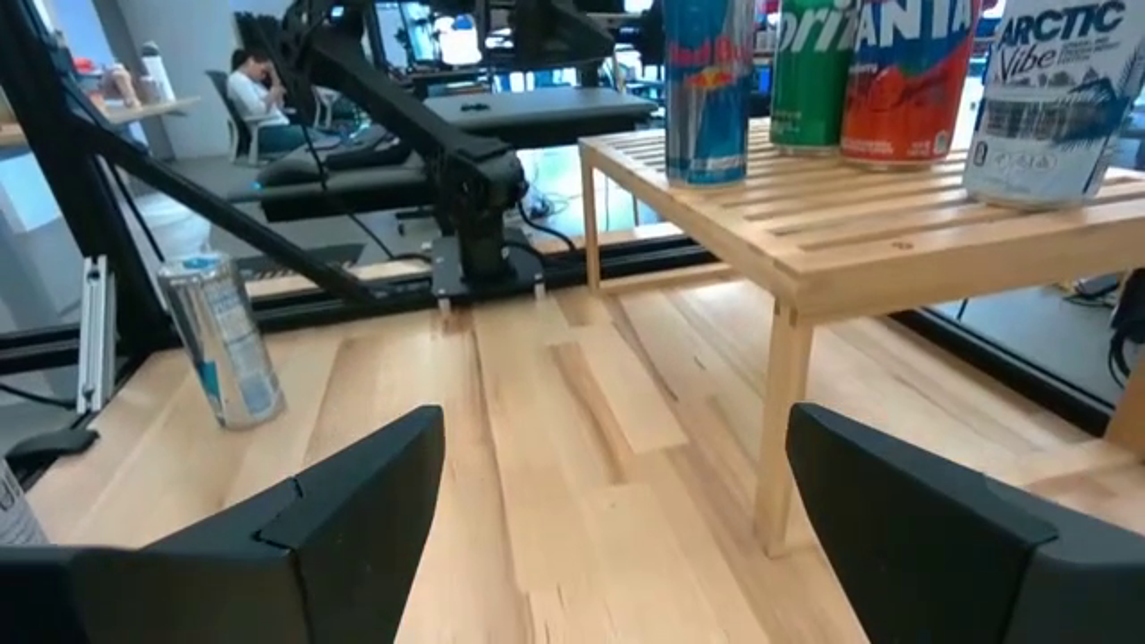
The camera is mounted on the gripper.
Query: What length does the silver can located at 201,283 have? (Unit: cm) Digits only.
Result: 13.5
Query: The green can located at 816,25 — depth? (Unit: cm) Digits only.
Result: 38.6
Query: What distance is the silver can located at 201,283 from the camera at? (Unit: cm) Digits only.
Result: 40.8
